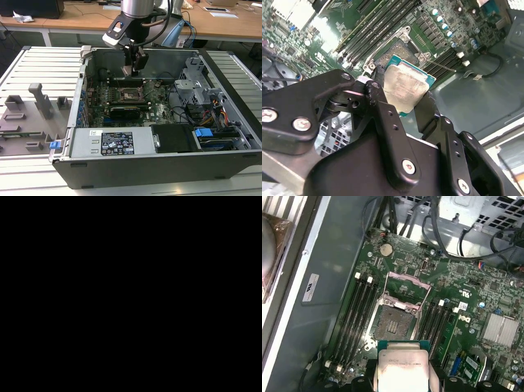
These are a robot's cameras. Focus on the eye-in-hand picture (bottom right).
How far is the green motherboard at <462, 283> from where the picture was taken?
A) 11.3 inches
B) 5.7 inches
A
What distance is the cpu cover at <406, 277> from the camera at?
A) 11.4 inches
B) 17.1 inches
A
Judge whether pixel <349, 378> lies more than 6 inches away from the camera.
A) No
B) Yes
B
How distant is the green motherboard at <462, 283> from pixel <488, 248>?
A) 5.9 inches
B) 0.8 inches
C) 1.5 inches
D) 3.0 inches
D
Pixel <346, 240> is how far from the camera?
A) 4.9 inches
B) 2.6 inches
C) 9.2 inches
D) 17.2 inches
C
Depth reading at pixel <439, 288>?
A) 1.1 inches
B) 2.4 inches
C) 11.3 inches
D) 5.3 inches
C
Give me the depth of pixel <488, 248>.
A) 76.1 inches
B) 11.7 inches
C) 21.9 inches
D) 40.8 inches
B
